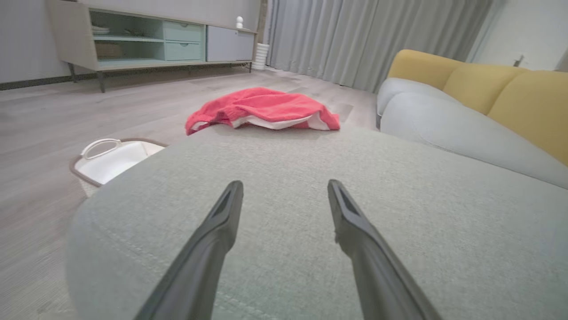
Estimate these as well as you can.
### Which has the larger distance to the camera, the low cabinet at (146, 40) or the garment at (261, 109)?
low cabinet

